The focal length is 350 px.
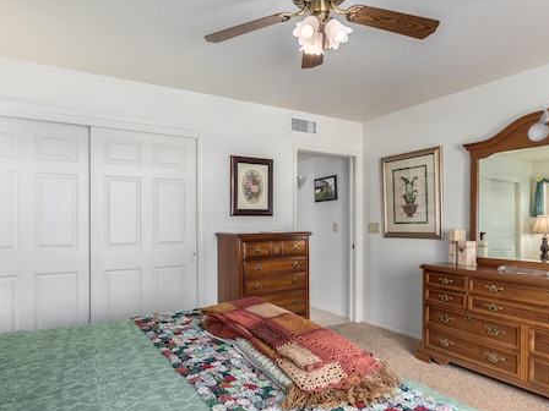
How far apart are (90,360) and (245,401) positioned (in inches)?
27.3

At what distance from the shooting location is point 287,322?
1505 mm

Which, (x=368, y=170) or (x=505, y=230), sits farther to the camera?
(x=368, y=170)

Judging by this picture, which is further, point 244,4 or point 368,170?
point 368,170

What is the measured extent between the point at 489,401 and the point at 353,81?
2.66 m

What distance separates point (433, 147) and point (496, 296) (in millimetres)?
1635

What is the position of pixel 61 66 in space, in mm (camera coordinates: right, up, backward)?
(-1710, 1110, -2742)

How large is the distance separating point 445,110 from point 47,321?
411 centimetres

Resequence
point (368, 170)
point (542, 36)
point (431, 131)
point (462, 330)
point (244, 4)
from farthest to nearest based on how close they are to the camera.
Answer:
point (368, 170), point (431, 131), point (462, 330), point (542, 36), point (244, 4)

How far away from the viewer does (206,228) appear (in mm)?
3378

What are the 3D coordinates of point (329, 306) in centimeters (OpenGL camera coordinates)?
(75, -142, -491)

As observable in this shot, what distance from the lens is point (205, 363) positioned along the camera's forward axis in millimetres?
1295

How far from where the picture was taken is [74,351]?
4.55ft

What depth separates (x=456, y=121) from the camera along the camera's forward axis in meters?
3.58

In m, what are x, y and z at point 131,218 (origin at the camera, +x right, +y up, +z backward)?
(-1.28, -0.12, -3.03)

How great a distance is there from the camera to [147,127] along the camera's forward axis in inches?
123

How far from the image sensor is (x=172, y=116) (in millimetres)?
3262

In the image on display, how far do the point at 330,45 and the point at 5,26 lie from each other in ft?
6.67

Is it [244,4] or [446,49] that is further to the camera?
[446,49]

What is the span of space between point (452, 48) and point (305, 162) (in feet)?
9.62

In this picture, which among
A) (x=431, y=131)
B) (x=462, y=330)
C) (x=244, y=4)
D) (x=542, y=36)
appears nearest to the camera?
(x=244, y=4)

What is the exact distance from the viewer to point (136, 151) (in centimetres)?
308

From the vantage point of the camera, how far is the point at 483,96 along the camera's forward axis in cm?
337
